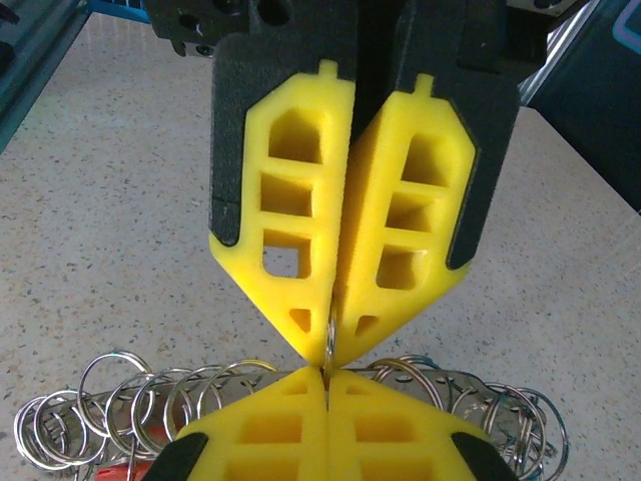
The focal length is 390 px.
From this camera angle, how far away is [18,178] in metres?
0.28

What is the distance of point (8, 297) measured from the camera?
0.22m

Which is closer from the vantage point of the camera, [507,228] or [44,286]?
[44,286]

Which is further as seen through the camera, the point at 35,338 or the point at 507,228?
the point at 507,228

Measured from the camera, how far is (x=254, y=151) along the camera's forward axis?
0.07 meters

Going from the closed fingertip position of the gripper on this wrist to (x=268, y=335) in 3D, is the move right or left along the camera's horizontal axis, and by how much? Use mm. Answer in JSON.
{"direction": "left", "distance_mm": 35}

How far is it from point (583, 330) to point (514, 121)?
0.33 m

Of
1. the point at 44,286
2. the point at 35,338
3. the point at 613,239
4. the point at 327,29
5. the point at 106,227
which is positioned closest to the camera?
the point at 327,29

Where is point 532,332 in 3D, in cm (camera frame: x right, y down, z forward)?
(16.9, 7.1, 31.4)

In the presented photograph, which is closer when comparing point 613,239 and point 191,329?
point 191,329

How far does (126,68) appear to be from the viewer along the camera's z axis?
414 millimetres

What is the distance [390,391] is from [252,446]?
0.100 feet

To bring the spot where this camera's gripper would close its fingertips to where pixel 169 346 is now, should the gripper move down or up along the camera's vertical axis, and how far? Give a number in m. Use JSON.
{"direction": "down", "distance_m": 0.024}

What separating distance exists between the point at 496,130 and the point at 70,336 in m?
0.23

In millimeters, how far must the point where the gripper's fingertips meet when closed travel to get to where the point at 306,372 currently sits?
10

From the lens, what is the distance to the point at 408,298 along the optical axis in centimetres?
8.5

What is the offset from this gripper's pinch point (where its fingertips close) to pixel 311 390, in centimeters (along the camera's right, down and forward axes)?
(-0.3, -0.5, -1.4)

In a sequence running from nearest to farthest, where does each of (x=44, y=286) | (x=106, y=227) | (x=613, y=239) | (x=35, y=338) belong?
(x=35, y=338), (x=44, y=286), (x=106, y=227), (x=613, y=239)

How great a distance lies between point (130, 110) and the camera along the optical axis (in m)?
0.37

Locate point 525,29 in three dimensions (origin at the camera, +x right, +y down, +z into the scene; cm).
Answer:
(4.9, -5.2, 9.4)

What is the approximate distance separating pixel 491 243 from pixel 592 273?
115mm

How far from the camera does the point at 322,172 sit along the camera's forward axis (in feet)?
0.24

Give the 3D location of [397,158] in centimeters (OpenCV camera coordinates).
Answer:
(1.5, -1.7, 7.6)

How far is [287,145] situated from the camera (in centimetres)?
7.9

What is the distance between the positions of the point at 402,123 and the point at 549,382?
0.940 ft

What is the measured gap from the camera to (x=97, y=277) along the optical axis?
0.24 meters
